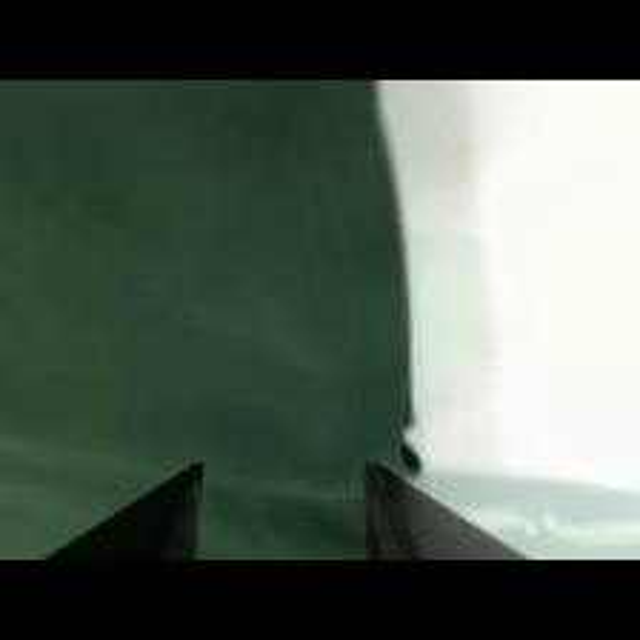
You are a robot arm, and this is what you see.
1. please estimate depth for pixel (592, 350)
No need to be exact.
18 centimeters
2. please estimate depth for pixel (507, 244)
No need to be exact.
17 centimeters
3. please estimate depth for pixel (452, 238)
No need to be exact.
18 centimeters
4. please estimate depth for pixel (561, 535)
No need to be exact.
23 centimeters
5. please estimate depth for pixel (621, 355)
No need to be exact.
18 centimeters
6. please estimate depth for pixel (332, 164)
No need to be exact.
17 centimeters
